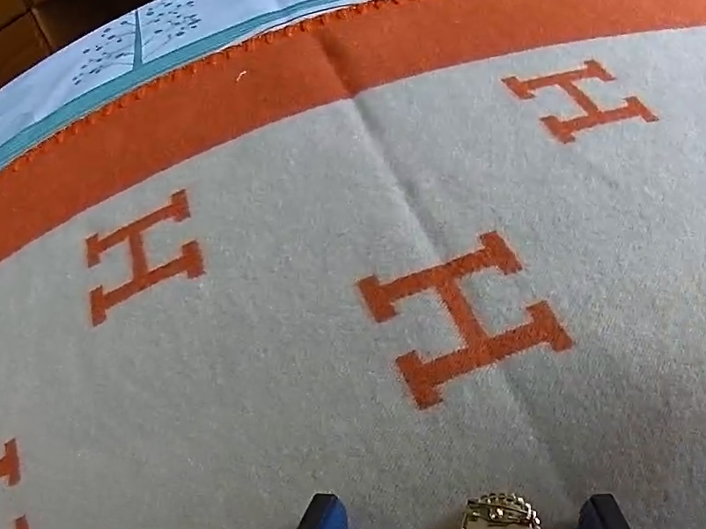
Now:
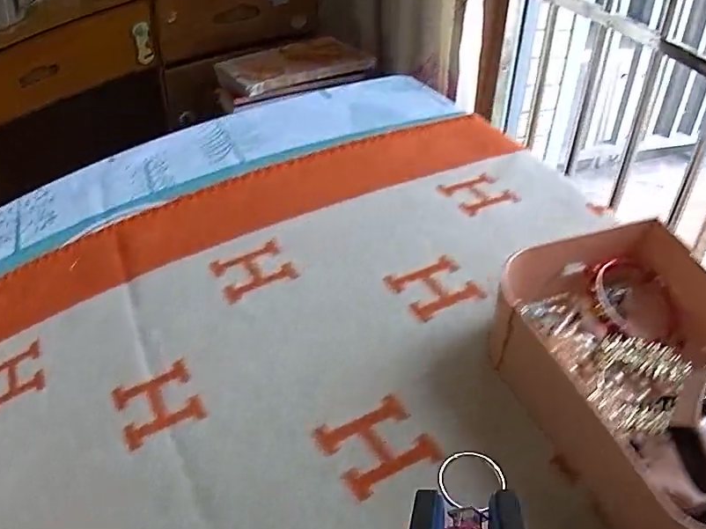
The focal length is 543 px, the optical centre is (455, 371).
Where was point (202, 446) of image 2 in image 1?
[575, 407]
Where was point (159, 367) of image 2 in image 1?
[452, 242]
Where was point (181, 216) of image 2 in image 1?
[423, 14]
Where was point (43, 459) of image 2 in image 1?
[215, 419]
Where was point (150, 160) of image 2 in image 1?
out of view
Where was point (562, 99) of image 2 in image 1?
out of view
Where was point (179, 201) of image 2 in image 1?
out of view
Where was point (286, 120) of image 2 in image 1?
out of view
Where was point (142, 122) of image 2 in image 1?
out of view
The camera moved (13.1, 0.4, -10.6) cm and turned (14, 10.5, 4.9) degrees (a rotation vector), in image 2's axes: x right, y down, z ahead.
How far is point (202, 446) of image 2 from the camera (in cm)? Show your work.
In image 1: (575, 407)
Lens distortion: too large to triangulate
Estimated depth ≈ 24.1 cm
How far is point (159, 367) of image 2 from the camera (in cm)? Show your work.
In image 1: (452, 242)
Lens distortion: too large to triangulate
Estimated depth ≈ 26.7 cm
